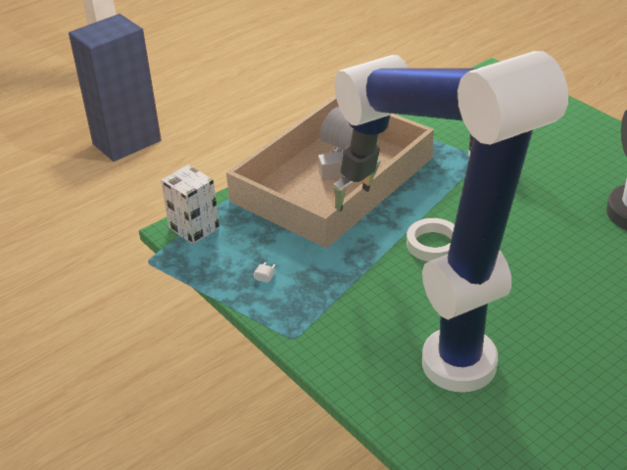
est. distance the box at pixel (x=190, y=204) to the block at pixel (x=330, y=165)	0.34 metres
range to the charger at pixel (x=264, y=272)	1.84 metres
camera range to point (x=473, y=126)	1.28 metres
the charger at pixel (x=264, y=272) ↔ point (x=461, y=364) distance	0.43 metres
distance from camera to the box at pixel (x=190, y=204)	1.89 metres
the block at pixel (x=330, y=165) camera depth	2.07 metres
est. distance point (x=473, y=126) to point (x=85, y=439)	1.46 metres
